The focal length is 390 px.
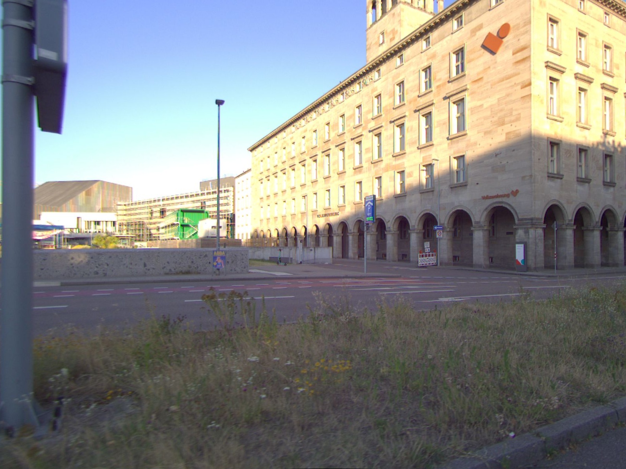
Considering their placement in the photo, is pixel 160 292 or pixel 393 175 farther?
pixel 393 175

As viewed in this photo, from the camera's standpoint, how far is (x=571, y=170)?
26970 mm

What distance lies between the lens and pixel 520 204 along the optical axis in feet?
82.7

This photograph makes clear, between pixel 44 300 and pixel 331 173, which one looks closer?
pixel 44 300

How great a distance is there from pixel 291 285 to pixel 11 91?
40.1 ft

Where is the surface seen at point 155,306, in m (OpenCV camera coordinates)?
(-3.69, 1.62, 9.21)

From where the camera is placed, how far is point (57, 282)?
1683cm

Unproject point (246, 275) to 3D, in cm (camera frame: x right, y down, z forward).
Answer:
(-329, 196, 1924)

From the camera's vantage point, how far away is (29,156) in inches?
116

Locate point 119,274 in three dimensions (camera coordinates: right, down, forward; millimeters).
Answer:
(-9426, 1894, 19321)

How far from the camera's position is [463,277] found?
62.5 feet

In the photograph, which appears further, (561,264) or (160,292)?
(561,264)

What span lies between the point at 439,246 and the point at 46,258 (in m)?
26.5

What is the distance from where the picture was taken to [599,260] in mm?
34277

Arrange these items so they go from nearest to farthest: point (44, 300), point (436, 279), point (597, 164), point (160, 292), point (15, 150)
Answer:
point (15, 150) → point (44, 300) → point (160, 292) → point (436, 279) → point (597, 164)

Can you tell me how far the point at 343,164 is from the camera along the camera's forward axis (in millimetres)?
45311

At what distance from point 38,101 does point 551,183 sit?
2942 cm

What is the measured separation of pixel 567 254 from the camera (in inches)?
1051

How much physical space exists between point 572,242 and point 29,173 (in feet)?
128

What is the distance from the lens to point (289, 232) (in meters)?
59.8

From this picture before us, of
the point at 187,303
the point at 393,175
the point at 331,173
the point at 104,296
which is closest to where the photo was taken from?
the point at 187,303

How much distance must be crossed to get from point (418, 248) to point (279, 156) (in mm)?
37308

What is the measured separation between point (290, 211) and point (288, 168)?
6.46m
